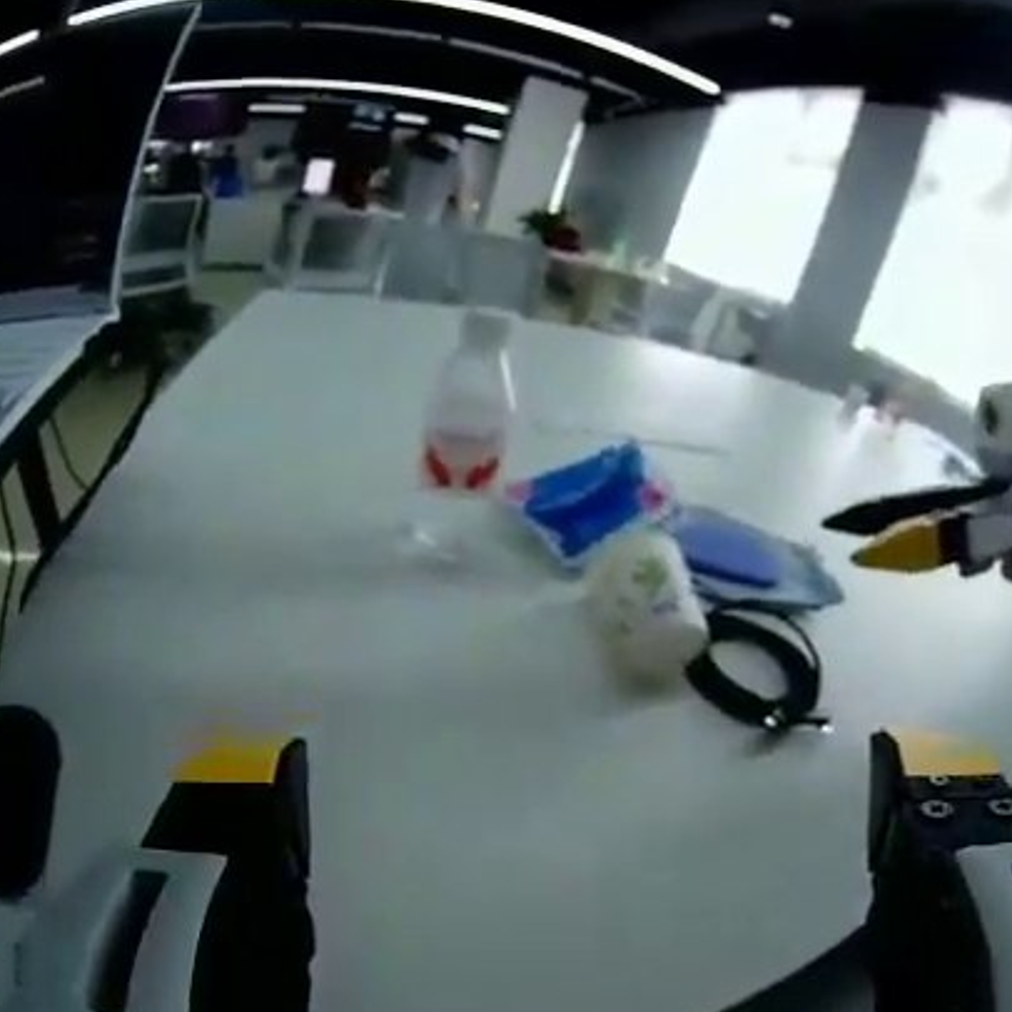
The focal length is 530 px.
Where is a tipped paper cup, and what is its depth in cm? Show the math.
Position in the image: (639, 601)
Endpoints: (602, 628), (694, 589)
Span in the image = √((694 - 602)² + (628 - 589)²) = 100 px
Actual span ≈ 6.3 cm
Distance from the camera = focal length × actual span / span in the image = 530 × 6.3 / 100 = 33.4 cm
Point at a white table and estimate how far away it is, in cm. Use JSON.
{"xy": [472, 778], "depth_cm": 23.8}
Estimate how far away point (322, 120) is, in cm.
221.4
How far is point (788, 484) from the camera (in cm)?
70.2
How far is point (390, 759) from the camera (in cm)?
23.3
